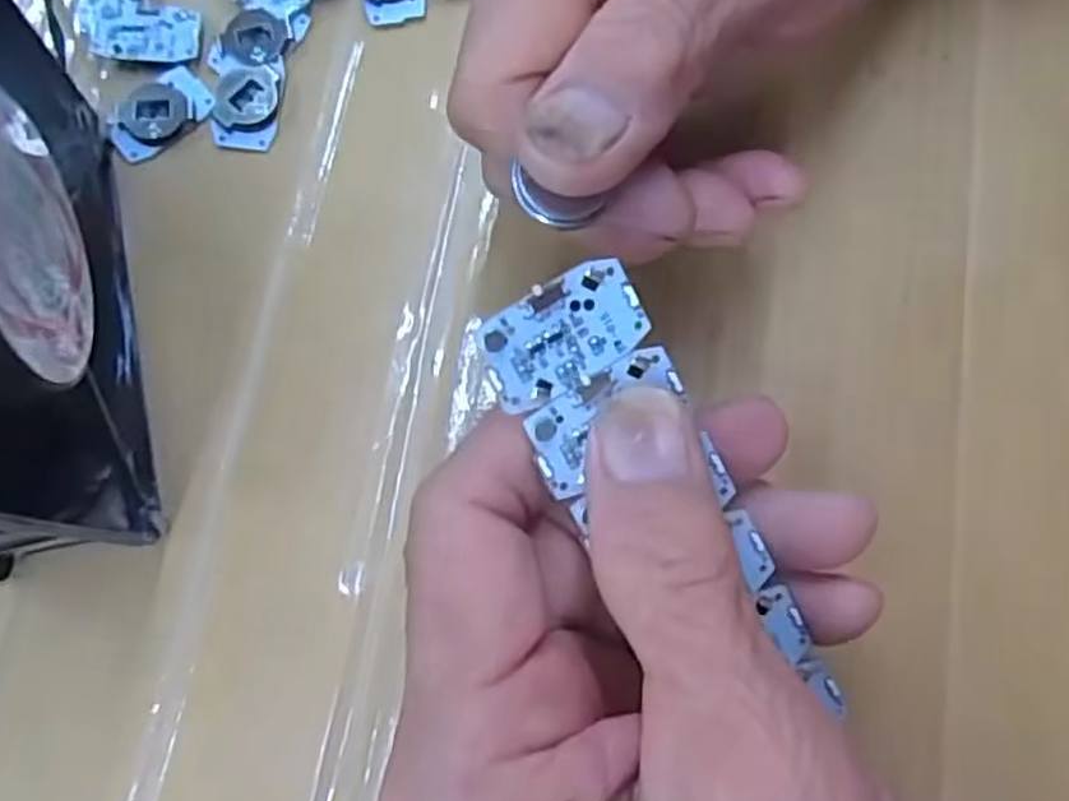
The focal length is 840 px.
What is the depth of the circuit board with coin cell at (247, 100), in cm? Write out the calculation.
Edge pixels: (247, 64), (247, 151)
Physical span ≈ 2.5 cm
Apparent span = 151 - 64 = 87 px
Distance from the camera = focal length × physical span / apparent span = 840 × 2.5 / 87 = 24.1 cm
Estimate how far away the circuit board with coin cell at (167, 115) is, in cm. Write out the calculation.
Edge pixels: (114, 147), (204, 82)
Physical span ≈ 3.1 cm
Apparent span = √((204 - 114)² + (147 - 82)²) = 111 px
Distance from the camera = focal length × physical span / apparent span = 840 × 3.1 / 111 = 23.5 cm
